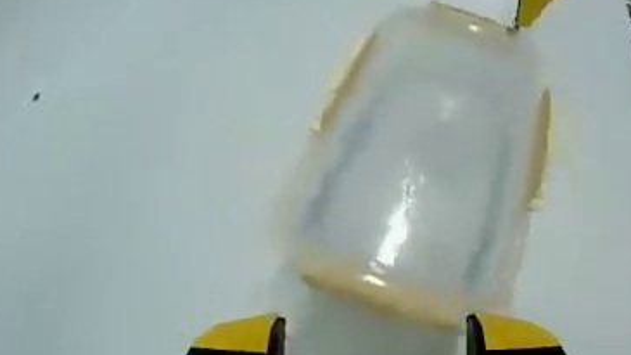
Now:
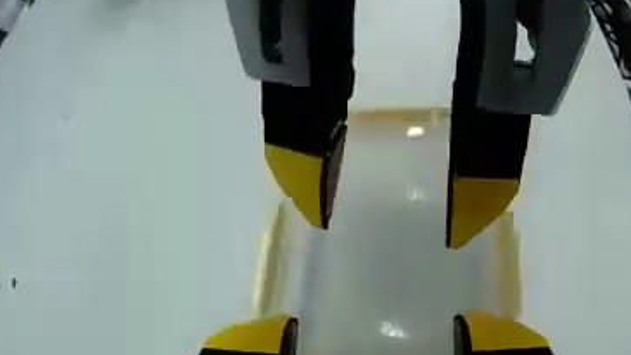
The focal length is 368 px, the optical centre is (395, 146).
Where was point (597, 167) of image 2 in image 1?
[610, 148]
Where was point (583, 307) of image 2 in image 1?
[576, 255]
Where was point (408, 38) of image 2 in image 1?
[477, 4]
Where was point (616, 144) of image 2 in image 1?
[630, 139]
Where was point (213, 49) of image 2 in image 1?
out of view
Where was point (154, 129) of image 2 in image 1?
[229, 5]
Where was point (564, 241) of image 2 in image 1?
[570, 194]
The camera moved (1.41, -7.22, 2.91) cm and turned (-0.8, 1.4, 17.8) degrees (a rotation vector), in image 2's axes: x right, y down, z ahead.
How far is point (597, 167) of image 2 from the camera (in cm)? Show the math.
Same point in image 1: (610, 148)
Lens distortion: too large to triangulate
Estimated depth ~ 24.8 cm
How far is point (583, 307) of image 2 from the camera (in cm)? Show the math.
Same point in image 1: (576, 255)
Lens distortion: too large to triangulate
Estimated depth ~ 19.6 cm
